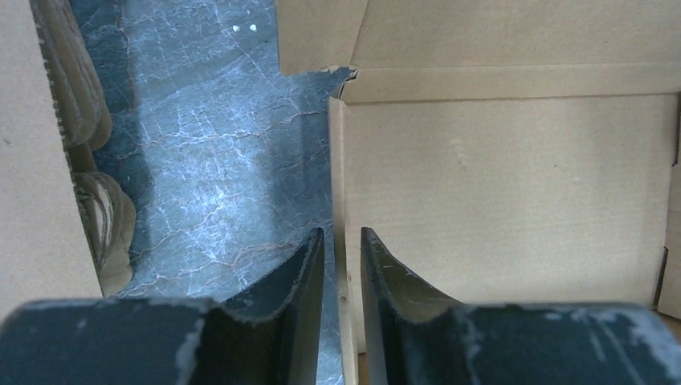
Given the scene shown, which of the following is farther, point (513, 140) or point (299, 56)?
point (513, 140)

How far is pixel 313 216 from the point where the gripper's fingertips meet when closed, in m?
0.023

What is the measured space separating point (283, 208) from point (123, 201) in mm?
66

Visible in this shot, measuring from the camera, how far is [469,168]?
175 millimetres

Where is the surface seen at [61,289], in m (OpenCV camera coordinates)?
(-0.102, 0.035, 0.124)

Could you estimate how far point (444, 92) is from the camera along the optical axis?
0.522 ft

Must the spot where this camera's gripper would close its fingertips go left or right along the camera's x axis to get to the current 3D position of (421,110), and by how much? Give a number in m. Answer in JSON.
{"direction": "right", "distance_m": 0.038}

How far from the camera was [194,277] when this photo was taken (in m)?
0.162

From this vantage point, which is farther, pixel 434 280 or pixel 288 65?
pixel 434 280

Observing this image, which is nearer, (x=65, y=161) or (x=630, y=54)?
(x=65, y=161)

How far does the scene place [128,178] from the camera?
0.492 ft

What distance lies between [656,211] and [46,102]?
289mm

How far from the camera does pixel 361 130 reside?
16.3 cm

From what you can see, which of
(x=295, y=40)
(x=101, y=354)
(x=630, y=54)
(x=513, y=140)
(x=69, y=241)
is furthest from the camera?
(x=513, y=140)

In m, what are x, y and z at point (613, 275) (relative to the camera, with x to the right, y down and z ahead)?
(0.156, 0.048, 0.201)

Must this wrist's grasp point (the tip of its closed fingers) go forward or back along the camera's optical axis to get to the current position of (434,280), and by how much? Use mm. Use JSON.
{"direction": "forward", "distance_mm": 32}

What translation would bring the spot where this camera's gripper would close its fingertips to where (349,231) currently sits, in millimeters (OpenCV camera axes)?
(4, 0, 20)

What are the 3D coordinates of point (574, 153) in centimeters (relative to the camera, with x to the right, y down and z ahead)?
(12.2, -2.1, 18.4)

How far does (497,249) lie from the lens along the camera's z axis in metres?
0.185

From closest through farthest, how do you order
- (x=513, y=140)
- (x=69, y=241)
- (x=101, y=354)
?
(x=101, y=354), (x=69, y=241), (x=513, y=140)

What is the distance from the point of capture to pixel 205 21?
146 mm

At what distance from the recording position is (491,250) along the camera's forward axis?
0.185 meters

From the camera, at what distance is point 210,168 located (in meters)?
0.155

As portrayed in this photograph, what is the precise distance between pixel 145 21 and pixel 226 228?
0.093m

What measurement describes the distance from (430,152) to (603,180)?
0.340 ft

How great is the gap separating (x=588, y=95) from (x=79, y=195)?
0.234 meters

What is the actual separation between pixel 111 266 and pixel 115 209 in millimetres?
31
